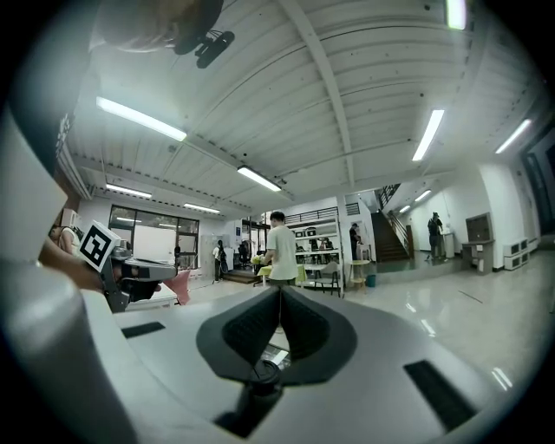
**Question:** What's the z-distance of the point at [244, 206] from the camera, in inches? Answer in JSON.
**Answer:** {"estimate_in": 191.8}

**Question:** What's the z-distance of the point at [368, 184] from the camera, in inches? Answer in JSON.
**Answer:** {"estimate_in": 122.3}

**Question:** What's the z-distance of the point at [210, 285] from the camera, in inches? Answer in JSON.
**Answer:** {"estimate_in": 151.0}

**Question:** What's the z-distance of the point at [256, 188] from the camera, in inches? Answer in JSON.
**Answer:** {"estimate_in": 141.5}

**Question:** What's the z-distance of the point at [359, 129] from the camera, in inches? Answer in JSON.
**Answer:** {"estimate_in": 64.3}

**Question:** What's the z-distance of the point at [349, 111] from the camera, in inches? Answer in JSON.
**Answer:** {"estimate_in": 53.0}

